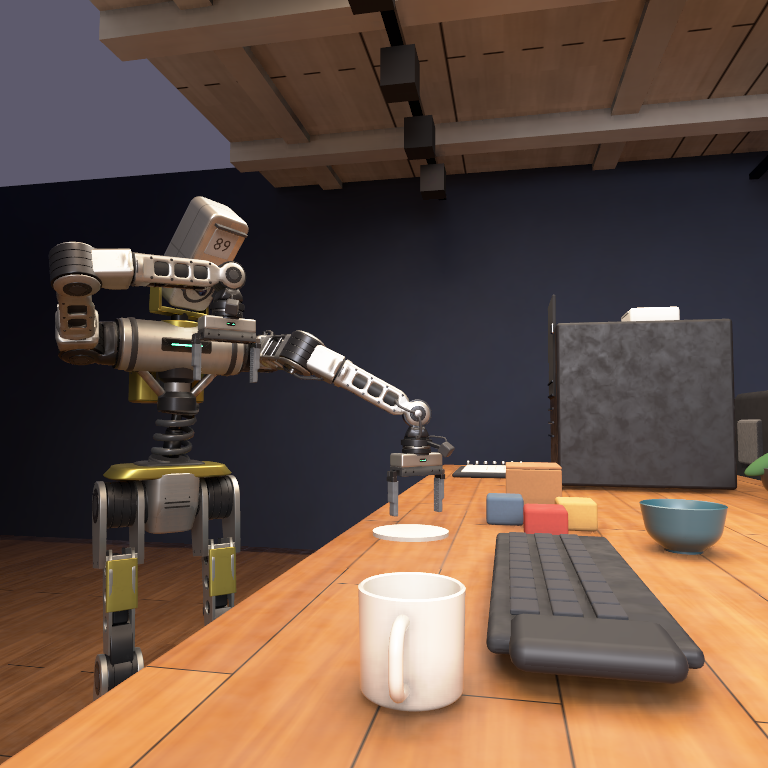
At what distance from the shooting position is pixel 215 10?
9.166 feet

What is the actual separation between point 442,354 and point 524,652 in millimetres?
4282

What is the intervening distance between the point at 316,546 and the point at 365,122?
3.13 metres

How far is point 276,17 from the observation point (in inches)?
107.89

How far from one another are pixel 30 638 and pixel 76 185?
13.257 ft

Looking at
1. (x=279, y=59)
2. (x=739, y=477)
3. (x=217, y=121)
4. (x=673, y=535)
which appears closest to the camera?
(x=673, y=535)

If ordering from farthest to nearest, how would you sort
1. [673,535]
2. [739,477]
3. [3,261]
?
[3,261]
[739,477]
[673,535]

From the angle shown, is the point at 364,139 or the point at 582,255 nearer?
the point at 364,139

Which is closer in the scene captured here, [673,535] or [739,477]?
[673,535]

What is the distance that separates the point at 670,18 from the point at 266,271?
129.40 inches

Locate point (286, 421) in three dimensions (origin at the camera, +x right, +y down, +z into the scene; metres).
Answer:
(-0.788, 0.303, 4.963)

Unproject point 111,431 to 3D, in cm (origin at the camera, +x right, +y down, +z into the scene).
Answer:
(-233.7, 40.7, 526.8)

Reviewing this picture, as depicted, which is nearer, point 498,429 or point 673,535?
point 673,535

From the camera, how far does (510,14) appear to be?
2.92 metres

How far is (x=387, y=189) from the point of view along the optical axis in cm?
491.4

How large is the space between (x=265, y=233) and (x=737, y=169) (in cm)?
359.9

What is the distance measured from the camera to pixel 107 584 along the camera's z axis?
140.1 cm

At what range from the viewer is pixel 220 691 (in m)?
0.51

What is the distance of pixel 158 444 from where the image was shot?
5.17m

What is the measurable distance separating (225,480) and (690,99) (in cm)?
363.7

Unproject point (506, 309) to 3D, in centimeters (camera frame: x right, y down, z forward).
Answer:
(93.2, -56.7, 467.2)

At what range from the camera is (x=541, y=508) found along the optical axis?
116.3cm

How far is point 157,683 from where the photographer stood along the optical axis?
0.52 metres
